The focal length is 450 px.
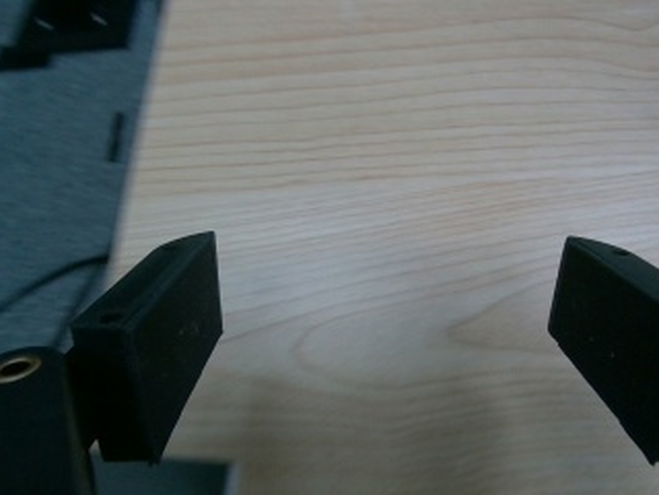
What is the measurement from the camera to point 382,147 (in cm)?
15.8

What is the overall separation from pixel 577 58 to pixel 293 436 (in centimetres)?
17.4

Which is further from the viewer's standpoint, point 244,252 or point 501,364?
point 244,252

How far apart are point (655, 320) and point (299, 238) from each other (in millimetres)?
97

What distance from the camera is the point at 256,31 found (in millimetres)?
193

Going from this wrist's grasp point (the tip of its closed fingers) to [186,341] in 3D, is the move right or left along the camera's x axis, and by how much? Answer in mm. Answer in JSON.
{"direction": "left", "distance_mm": 40}

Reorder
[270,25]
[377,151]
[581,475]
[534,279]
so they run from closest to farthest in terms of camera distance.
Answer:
[581,475]
[534,279]
[377,151]
[270,25]

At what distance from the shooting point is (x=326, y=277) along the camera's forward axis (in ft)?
0.443

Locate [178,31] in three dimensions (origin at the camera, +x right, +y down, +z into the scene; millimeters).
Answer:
(-66, -94, 197)

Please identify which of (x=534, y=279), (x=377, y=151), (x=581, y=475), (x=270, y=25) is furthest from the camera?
(x=270, y=25)

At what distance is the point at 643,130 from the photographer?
154 mm

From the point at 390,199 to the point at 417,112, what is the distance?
0.132 ft

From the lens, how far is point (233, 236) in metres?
0.144

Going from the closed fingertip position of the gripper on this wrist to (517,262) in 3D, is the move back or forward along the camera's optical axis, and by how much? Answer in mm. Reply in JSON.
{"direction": "forward", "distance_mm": 20}

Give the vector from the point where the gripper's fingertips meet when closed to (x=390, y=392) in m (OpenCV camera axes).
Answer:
(0.002, 0.031, 0.004)

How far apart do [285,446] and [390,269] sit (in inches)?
2.25

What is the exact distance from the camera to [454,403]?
0.377ft

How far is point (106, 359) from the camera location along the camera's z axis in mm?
67

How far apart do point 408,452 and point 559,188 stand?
0.316ft

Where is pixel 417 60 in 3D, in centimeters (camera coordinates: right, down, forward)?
(3.5, -7.5, 17.8)

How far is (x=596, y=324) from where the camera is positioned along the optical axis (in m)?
0.083

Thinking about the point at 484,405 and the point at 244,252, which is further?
the point at 244,252

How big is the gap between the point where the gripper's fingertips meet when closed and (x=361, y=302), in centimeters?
2.0

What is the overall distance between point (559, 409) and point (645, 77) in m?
0.135

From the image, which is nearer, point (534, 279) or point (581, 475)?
point (581, 475)

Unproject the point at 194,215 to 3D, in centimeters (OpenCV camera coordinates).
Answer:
(-4.4, -1.1, 14.9)

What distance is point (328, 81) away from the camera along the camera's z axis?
0.176 metres
